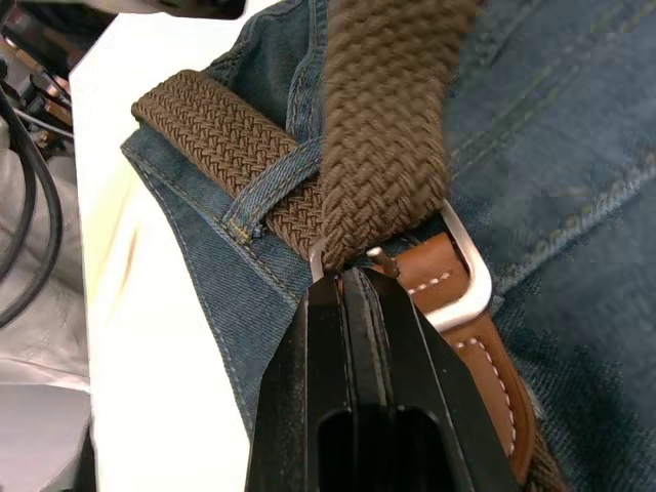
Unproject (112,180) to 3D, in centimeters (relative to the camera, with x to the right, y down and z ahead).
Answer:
(-16.1, -4.6, 30.2)

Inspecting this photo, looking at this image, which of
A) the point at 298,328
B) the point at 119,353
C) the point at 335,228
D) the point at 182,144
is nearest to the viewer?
the point at 298,328

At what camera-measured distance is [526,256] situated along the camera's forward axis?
9.3cm

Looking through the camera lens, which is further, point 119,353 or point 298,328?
point 119,353

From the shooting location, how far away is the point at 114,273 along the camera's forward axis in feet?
0.78

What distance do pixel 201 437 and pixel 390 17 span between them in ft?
0.48

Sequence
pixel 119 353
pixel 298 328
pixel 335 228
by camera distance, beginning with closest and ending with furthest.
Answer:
1. pixel 298 328
2. pixel 335 228
3. pixel 119 353

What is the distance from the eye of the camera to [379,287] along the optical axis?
7.9 cm

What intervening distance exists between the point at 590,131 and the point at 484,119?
0.083 ft

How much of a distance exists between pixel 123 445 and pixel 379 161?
165 millimetres

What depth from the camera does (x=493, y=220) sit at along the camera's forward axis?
9.8 cm

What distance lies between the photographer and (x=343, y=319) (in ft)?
0.23

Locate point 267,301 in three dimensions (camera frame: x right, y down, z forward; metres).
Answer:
(-0.018, 0.018, 0.125)

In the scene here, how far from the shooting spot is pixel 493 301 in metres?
0.09

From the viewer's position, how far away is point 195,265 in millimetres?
159

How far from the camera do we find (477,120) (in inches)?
4.30

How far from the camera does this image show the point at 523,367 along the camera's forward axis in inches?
3.46

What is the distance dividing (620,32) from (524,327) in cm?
8.0

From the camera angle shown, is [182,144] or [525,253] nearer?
[525,253]

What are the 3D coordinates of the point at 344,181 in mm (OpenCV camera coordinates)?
(4, -14, 93)

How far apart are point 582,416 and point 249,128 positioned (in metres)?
0.12

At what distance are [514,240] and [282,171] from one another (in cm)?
6.8

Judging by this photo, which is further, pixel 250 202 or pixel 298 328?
pixel 250 202
